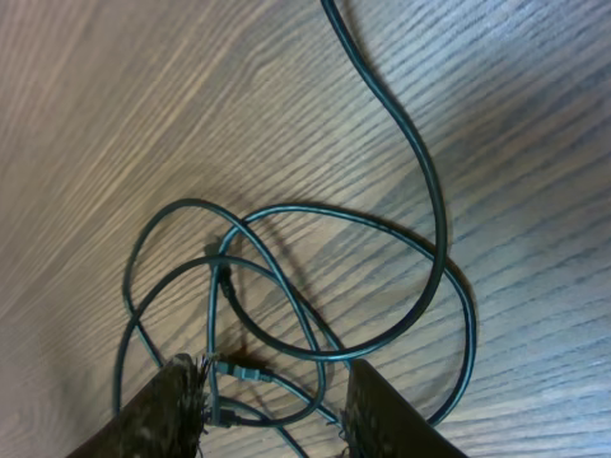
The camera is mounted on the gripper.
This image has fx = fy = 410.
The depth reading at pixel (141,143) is 9.8 in.
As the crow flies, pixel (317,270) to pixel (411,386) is 3.1 in.
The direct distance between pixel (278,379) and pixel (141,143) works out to 6.6 in.
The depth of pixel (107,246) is 11.5 in.
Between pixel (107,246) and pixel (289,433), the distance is 7.2 in.
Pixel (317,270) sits 8.9 in from the camera.
